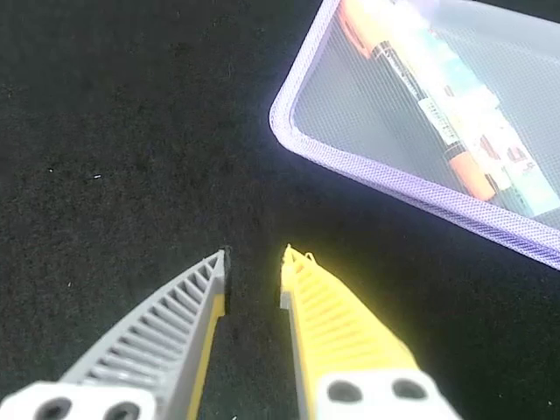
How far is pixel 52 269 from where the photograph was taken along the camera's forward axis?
209 mm

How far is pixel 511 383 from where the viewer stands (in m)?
0.18

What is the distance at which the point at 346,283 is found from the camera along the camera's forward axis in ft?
0.66

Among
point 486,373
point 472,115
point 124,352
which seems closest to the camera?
point 124,352

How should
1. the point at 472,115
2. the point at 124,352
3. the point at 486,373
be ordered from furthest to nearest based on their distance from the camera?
the point at 472,115, the point at 486,373, the point at 124,352

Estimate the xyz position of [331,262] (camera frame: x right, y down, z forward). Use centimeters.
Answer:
(3.1, 3.0, 20.5)

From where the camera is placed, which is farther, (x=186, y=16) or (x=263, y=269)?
(x=186, y=16)

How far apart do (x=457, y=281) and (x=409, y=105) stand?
0.340 ft

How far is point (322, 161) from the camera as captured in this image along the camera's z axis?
0.21 meters

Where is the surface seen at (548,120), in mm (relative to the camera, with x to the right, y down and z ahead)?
(159, -49, 229)

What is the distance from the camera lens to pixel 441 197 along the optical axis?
195mm

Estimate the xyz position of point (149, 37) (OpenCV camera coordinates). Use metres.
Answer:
(-0.079, -0.110, 0.261)

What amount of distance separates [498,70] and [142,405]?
10.31 inches

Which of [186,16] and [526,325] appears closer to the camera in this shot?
[526,325]

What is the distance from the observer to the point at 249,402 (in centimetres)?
18.5

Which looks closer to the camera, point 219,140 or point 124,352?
point 124,352

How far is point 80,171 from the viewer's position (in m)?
0.23

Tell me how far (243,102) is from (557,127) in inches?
7.15

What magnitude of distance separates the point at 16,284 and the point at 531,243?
0.26m

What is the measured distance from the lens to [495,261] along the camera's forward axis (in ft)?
0.67

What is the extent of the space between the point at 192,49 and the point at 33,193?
0.13 meters

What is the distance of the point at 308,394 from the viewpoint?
7.8 centimetres

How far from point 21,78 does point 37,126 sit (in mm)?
40
